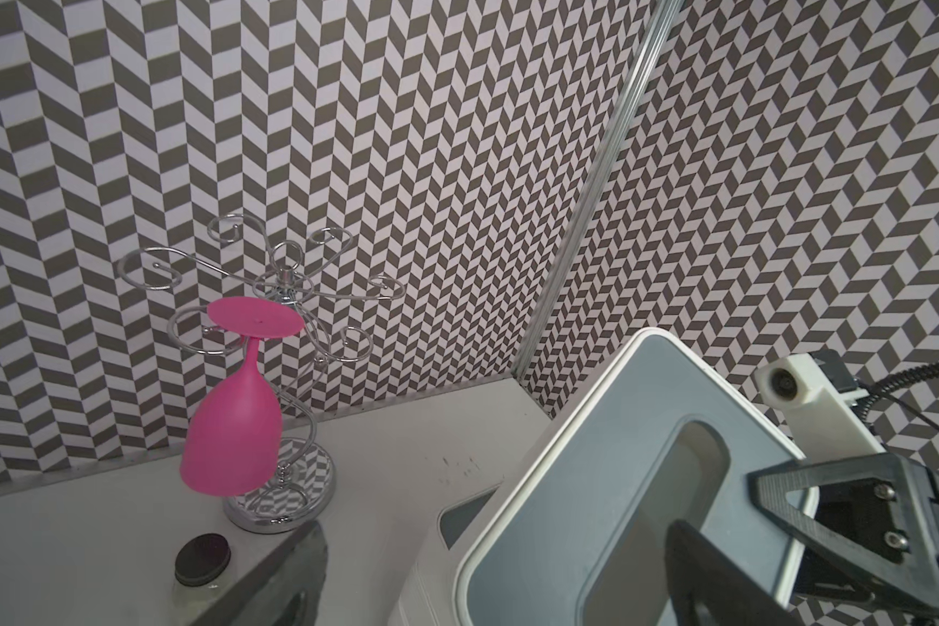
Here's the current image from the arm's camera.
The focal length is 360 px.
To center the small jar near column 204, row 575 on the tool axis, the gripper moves 26.0 cm left and 27.7 cm down.
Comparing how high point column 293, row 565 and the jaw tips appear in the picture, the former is lower.
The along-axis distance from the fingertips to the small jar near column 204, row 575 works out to 14.6 cm.
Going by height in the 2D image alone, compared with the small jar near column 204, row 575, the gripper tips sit higher.
